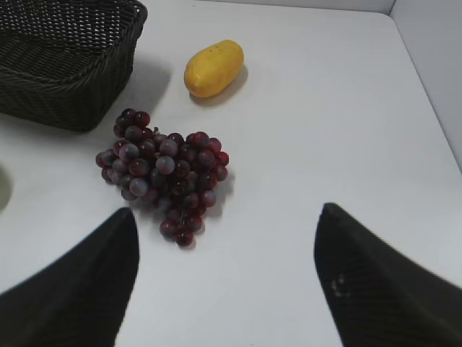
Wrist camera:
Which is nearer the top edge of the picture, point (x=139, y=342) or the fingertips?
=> The fingertips
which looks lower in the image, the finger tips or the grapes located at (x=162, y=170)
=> The finger tips
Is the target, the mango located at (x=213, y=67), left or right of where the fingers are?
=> Left
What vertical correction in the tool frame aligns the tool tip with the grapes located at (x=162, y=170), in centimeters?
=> Down by 7.7 cm
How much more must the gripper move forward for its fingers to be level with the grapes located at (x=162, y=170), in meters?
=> 0.209 m
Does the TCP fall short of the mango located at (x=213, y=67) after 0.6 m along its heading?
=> No
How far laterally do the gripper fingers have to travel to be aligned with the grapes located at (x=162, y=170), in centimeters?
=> Left by 6.0 cm
